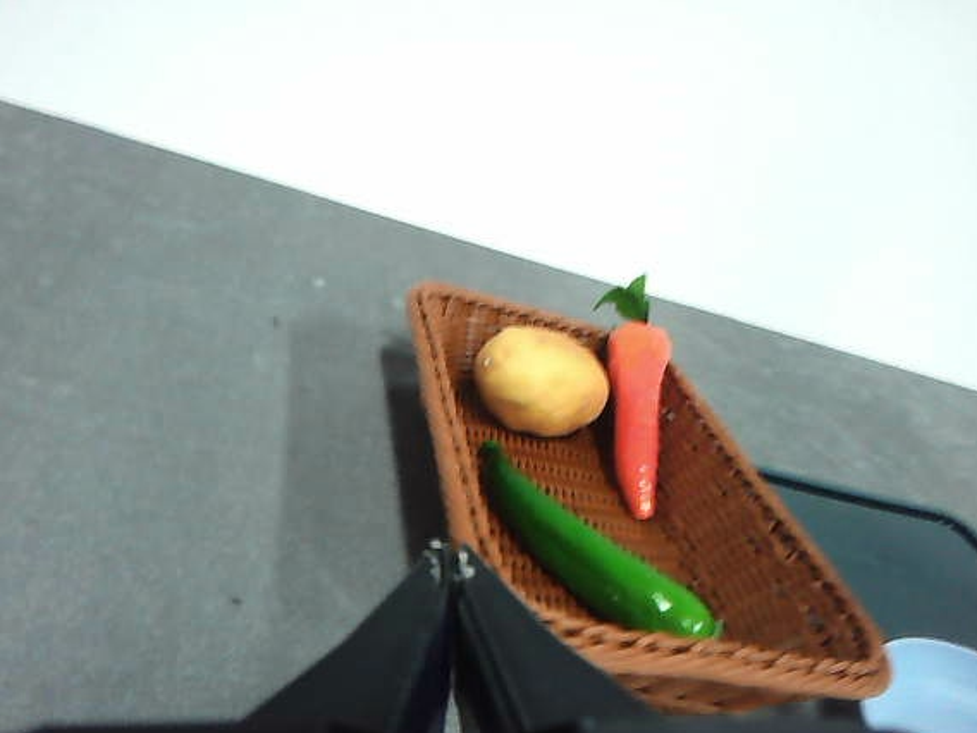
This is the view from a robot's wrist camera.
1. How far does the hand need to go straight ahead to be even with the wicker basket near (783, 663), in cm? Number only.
13.9
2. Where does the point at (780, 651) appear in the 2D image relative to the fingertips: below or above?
below
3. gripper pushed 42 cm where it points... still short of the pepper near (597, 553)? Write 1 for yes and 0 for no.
0
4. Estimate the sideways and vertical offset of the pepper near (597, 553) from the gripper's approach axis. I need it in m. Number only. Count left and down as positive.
[-0.067, 0.114]
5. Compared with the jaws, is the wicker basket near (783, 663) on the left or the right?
right
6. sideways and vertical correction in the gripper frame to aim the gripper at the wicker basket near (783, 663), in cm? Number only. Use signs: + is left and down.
[-12.9, 12.7]
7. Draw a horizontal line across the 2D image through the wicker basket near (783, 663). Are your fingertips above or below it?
above
